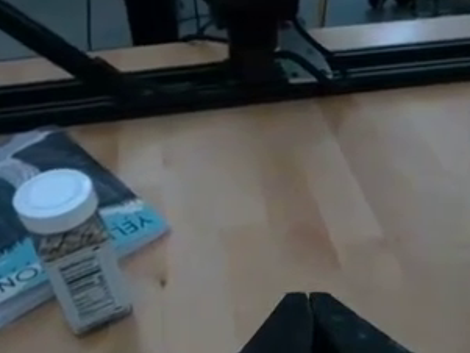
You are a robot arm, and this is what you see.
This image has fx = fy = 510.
width of the white-lidded jar = 4.1 cm
the white-lidded jar distance from viewpoint = 28.5 cm
